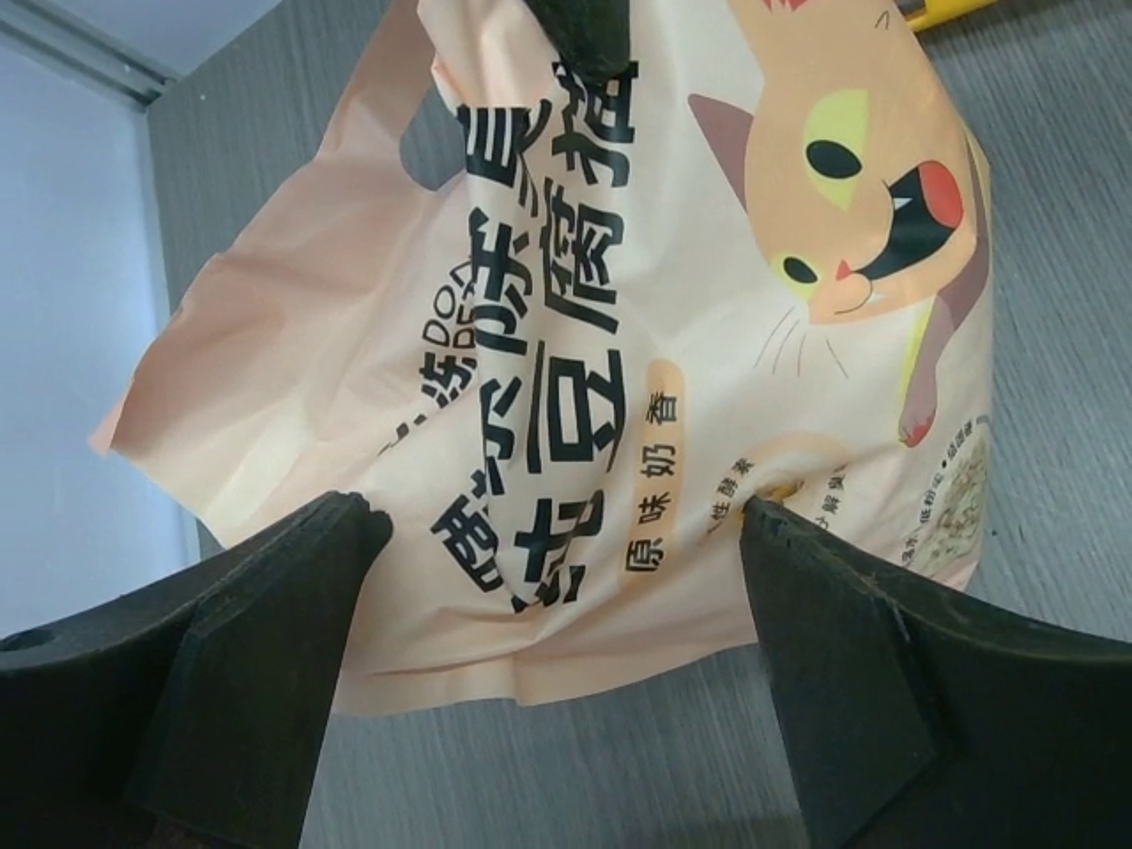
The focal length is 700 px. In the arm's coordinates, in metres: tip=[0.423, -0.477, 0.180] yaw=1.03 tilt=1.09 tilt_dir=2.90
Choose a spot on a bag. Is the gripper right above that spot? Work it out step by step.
Bag: pixel (584, 354)
Spot straight below the gripper: (551, 513)
Error right in the picture ≈ 0.014 m
Error up in the picture ≈ 0.031 m
Picture right, in the arm's axes = (cos(yaw), sin(yaw)) = (cos(1.03), sin(1.03)) = (0.515, 0.857)
Picture up, in the arm's axes = (-sin(yaw), cos(yaw)) = (-0.857, 0.515)
Move = error right × picture right + error up × picture up = 0.014 × (0.515, 0.857) + 0.031 × (-0.857, 0.515) = (-0.019, 0.028) m
New position = tip + move = (0.423, -0.477) + (-0.019, 0.028) = (0.404, -0.449) m
Length of the move = √((-0.019)² + 0.028²) = 0.034 m
Lined up (within 0.02 m)? 0.034 ≥ 0.02, so no
